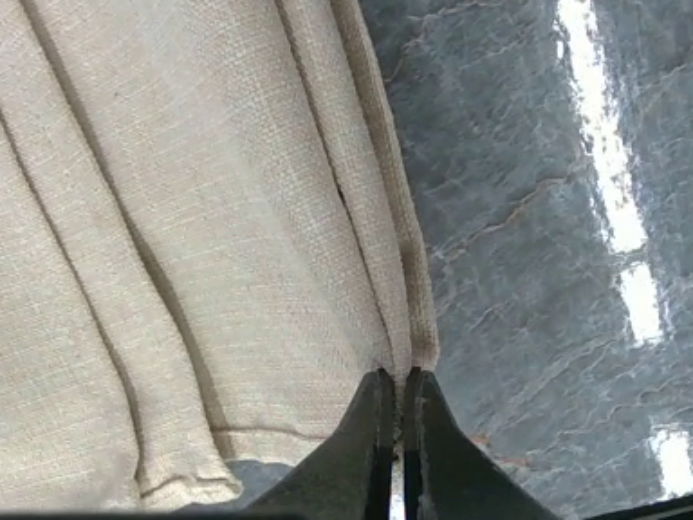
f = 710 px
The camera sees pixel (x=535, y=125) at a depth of 17.8 cm.
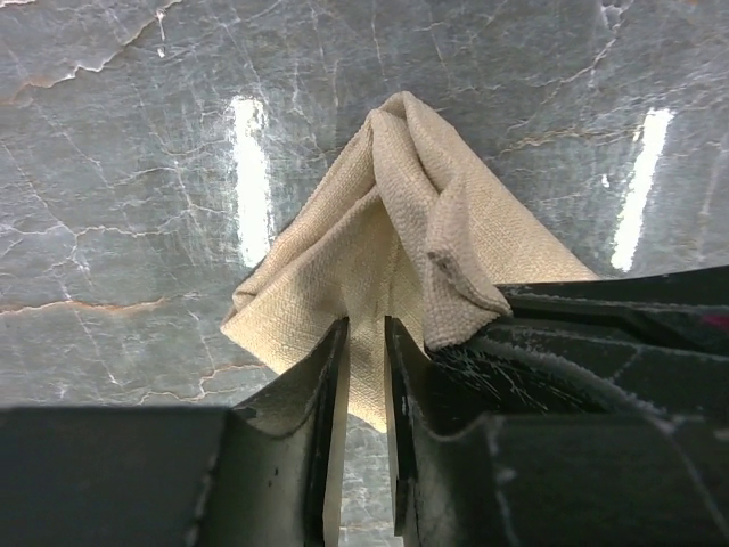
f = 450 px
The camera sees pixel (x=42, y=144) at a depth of 13.6 cm.
